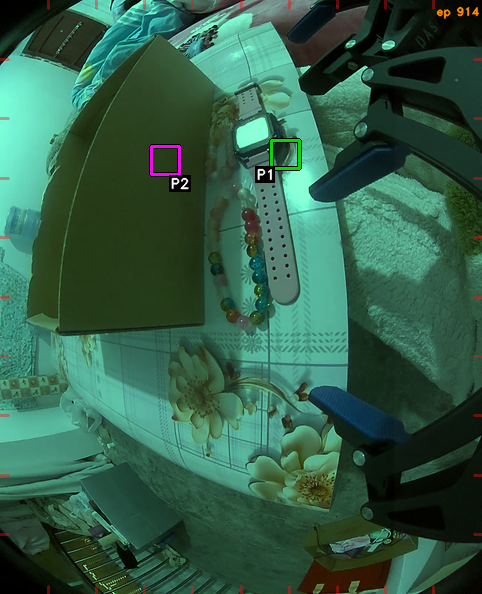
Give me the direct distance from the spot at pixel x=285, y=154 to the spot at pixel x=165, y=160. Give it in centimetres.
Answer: Somewhere around 9.1 cm.
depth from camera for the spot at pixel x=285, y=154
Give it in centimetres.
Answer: I'd estimate 15.0 cm.
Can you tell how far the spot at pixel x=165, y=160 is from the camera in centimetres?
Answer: 13.8 cm from the camera.
